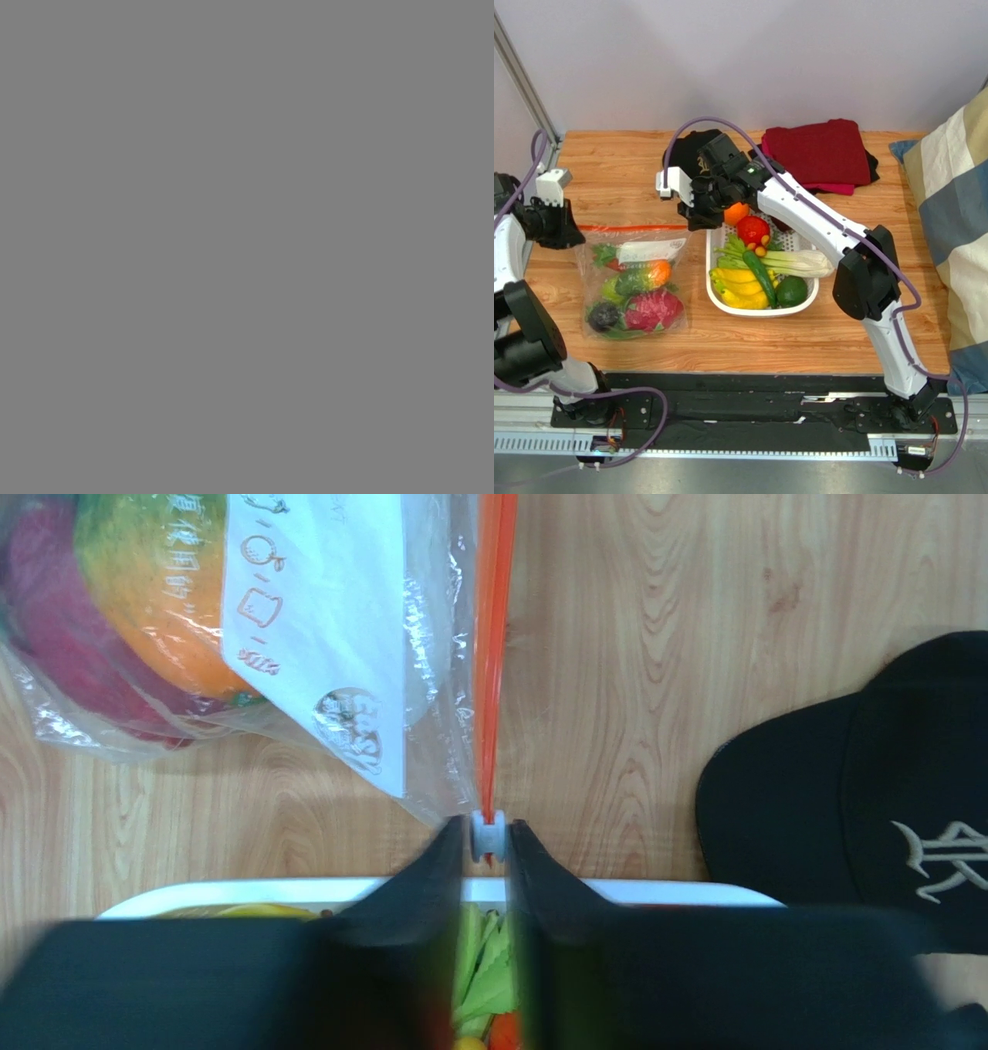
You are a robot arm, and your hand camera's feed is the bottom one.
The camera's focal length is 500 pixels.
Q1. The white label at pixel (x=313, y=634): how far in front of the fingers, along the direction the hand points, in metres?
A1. 0.043 metres

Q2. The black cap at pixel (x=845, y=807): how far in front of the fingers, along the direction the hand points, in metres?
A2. 0.075 metres

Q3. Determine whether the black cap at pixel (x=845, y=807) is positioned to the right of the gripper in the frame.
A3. yes

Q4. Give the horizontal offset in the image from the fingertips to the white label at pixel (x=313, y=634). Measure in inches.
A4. left 2.0 inches

